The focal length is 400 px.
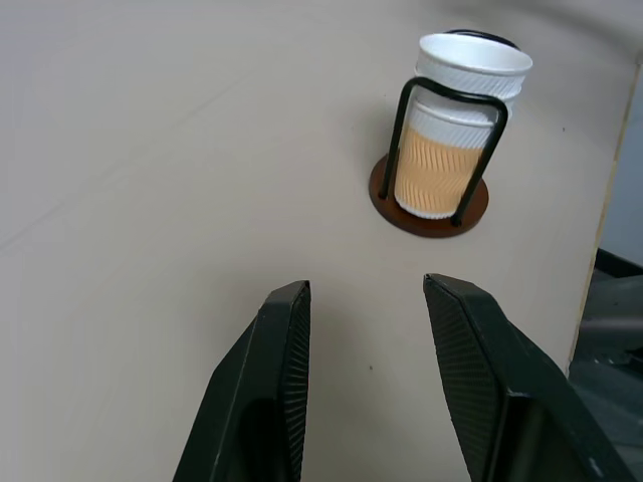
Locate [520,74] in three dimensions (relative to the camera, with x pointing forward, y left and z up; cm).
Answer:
(22.3, -11.4, 9.6)

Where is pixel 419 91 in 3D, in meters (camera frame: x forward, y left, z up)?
(0.240, -0.059, 0.092)

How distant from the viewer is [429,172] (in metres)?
0.27

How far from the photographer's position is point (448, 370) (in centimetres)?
8.2

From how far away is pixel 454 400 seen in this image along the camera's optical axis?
0.255ft

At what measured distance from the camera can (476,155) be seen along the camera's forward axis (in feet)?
0.83

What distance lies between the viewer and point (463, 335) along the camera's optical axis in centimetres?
7.3

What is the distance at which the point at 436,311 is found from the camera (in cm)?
9.3

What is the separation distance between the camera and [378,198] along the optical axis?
0.31 metres

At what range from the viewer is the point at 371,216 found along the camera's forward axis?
1.015 feet

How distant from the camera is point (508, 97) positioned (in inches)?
9.04

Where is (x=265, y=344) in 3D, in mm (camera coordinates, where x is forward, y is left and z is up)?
(70, 10, -18)
